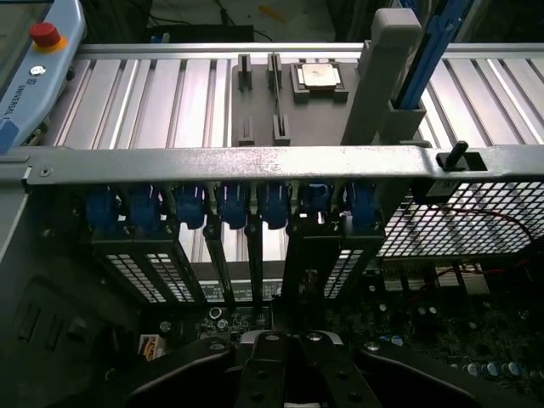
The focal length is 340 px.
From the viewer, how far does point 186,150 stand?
13.5 cm

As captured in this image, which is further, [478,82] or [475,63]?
[475,63]

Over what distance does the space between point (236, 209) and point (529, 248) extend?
213mm

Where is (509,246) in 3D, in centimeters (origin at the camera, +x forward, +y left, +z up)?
(22.8, -16.4, -2.6)

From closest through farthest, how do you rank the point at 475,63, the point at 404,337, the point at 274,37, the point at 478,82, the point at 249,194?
1. the point at 249,194
2. the point at 404,337
3. the point at 478,82
4. the point at 475,63
5. the point at 274,37

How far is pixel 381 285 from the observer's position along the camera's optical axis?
0.834 ft

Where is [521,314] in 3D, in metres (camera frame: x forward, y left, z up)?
(0.252, -0.191, -0.082)

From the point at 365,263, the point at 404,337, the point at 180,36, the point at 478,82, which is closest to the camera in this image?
the point at 365,263

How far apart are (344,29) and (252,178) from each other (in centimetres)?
144.2

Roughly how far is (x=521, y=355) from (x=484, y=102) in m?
0.312

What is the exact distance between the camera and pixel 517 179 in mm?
137

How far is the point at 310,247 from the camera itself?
17.1 centimetres

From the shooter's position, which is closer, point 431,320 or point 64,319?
point 64,319

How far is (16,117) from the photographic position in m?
0.329

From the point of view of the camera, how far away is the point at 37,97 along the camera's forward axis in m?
0.346

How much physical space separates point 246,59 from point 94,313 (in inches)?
13.08

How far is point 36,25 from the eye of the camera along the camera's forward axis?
0.390 meters

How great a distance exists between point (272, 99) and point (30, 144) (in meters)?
0.264

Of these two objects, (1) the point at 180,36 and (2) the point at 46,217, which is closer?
(2) the point at 46,217

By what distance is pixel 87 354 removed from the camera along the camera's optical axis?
16.9cm

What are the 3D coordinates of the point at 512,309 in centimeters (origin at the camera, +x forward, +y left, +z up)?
(25.5, -18.6, -7.8)

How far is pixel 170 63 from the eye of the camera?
44.4cm

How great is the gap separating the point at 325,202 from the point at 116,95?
351 millimetres
